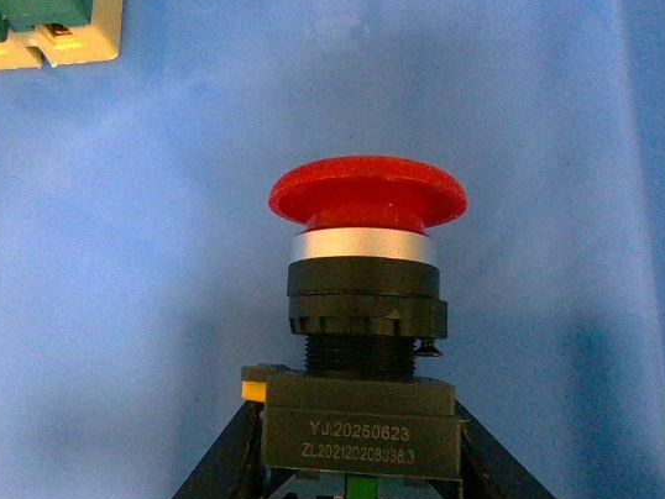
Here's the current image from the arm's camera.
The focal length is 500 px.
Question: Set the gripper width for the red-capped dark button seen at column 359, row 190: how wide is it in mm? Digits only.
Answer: 12

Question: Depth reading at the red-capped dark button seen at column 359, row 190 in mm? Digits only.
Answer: 84

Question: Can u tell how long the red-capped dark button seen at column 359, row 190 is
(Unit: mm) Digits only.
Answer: 34

